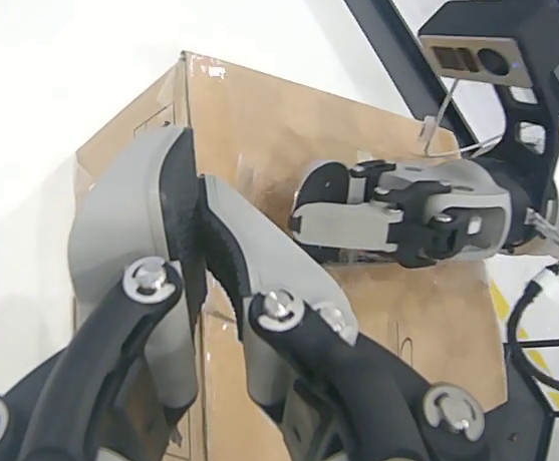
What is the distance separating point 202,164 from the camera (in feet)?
0.81

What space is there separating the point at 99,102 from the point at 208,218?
33.5 centimetres

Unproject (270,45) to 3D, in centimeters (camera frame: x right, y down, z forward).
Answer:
(-1.0, -22.5, 56.7)

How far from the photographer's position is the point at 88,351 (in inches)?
3.15

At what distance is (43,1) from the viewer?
0.38 meters

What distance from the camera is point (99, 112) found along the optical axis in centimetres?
39.6

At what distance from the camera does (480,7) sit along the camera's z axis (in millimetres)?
238

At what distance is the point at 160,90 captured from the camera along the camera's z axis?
0.28 metres

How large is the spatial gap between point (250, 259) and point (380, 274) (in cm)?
24.6

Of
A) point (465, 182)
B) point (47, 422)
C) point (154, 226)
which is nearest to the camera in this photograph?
point (47, 422)

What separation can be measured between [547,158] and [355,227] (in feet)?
0.41

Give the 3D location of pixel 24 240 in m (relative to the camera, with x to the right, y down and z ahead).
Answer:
(-0.186, 0.008, 0.337)

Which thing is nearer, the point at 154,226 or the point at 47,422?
the point at 47,422

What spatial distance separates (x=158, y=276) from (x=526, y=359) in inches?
81.83

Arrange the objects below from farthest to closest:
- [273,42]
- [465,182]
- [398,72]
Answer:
[398,72], [273,42], [465,182]

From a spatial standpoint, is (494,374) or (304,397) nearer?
(304,397)

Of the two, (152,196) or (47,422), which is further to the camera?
(152,196)

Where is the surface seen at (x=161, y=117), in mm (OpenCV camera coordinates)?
(-70, -66, 274)

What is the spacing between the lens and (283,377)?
8.7cm

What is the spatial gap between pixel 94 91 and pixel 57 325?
0.647 feet

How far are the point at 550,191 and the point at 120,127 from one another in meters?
0.27

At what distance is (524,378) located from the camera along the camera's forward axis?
6.218 feet

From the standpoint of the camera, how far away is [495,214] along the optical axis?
0.27 m
